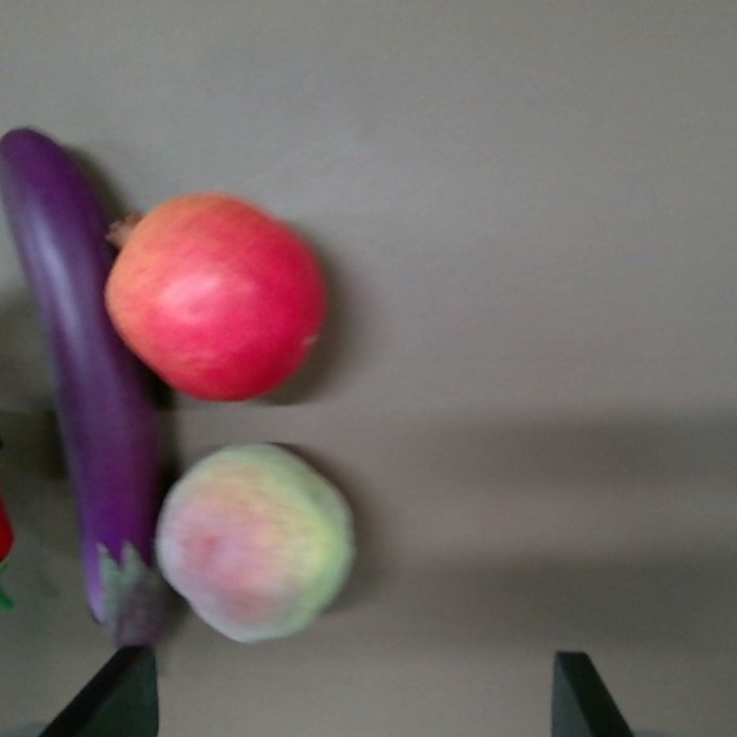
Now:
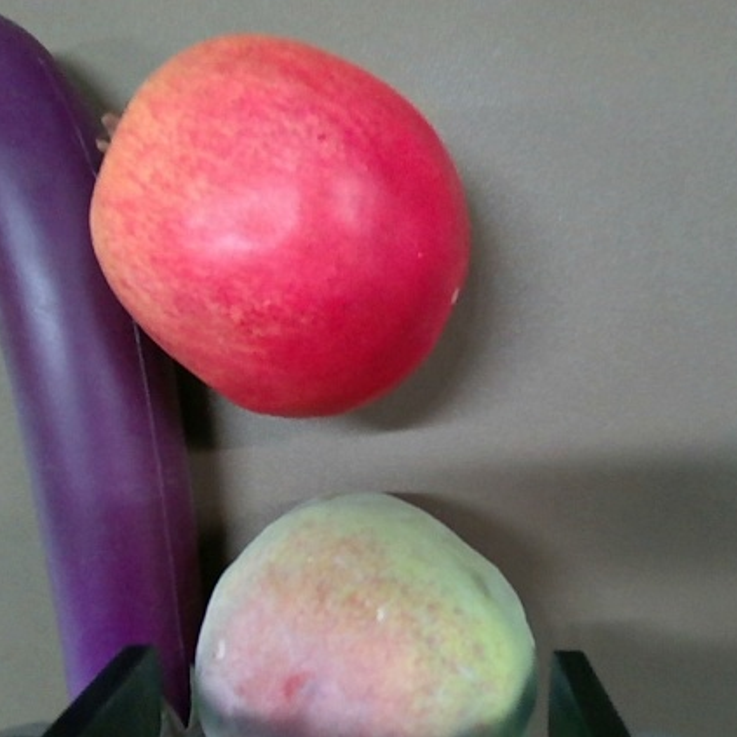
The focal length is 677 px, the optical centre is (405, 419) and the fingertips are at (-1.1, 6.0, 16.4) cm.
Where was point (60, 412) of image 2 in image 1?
[81, 389]
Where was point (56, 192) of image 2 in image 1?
[81, 260]
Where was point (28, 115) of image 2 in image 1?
[64, 211]
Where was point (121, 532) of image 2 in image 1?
[115, 459]
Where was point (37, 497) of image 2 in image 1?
[67, 437]
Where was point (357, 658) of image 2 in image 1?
[242, 530]
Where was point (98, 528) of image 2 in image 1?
[102, 457]
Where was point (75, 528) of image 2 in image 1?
[89, 457]
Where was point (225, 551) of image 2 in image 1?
[177, 471]
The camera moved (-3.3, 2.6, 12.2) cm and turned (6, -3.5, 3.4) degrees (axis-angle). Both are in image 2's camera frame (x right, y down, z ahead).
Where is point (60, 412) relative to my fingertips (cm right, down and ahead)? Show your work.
Same point in image 1: (81, 389)
Lens distortion: small
With the camera's turn undone = (81, 389) rotated by (-6, 3.5, -3.4) degrees = (131, 477)
Shift in x = 131 − 60 = 71 px
Pixels from centre = 131 − 405 = -274 px
Depth = (focal length × move right − pixels from centre × move ahead) ÷ shift = (677 × (-3.3) − (-274) × 12.2) ÷ 71 = (-2234.1 − (-3342.8)) ÷ 71 = 1108.7 ÷ 71 = 15.6 cm
Right of the camera = (x − centre x) × depth ÷ focal length = (60 − 405) × 15.6 ÷ 677 = -7.9 cm
Down from the camera = (y − centre y) × depth ÷ focal length = (412 − 419) × 15.6 ÷ 677 = -0.2 cm
Offset = (right, down, depth) − fingertips = (-7.9, -0.2, 15.6) − (-1.1, 6.0, 16.4) = (-6.8, -6.2, -0.8) cm
Between the fingers? no
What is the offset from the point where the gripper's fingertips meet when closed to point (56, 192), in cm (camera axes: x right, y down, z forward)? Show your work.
Same point in image 1: (81, 260)
Lens distortion: small
With the camera's turn undone = (81, 260) rotated by (-6, 3.5, -3.4) degrees = (129, 354)
Shift in y = 354 − 192 = 162 px
Pixels from centre = 354 − 419 = -65 px
Depth = (focal length × move down − pixels from centre × move ahead) ÷ shift = (677 × 2.6 − (-65) × 12.2) ÷ 162 = (1760.2 − (-793)) ÷ 162 = 2553.2 ÷ 162 = 15.8 cm
Right of the camera = (x − centre x) × depth ÷ focal length = (56 − 405) × 15.8 ÷ 677 = -8.1 cm
Down from the camera = (y − centre y) × depth ÷ focal length = (192 − 419) × 15.8 ÷ 677 = -5.3 cm
Offset = (right, down, depth) − fingertips = (-8.1, -5.3, 15.8) − (-1.1, 6.0, 16.4) = (-7.0, -11.3, -0.6) cm
Between the fingers? no
